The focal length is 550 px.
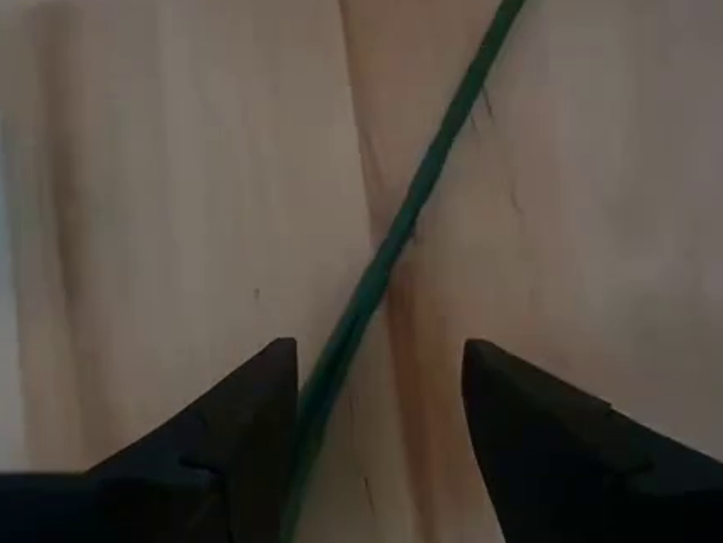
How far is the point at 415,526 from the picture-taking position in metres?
0.130

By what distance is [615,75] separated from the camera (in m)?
0.135

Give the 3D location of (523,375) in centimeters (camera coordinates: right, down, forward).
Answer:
(2.6, 1.7, 8.9)

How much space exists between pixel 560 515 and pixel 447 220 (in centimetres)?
7.8

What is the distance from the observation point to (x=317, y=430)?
132mm

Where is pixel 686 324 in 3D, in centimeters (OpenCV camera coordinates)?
(7.6, 1.2, 13.0)

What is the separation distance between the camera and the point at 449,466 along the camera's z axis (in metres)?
0.131

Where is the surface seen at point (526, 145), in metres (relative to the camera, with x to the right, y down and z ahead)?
(0.040, -0.031, 0.135)

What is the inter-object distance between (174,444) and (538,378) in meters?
0.056

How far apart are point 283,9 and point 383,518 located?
5.15 inches

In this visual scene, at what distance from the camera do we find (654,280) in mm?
132

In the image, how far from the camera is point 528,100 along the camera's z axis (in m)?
0.136

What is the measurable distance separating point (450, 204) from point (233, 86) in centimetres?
6.4

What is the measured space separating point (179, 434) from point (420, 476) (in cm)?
8.1

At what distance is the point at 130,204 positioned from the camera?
140 millimetres

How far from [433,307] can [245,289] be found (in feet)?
0.155

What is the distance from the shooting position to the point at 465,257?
13.4 cm

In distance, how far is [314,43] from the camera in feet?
0.460
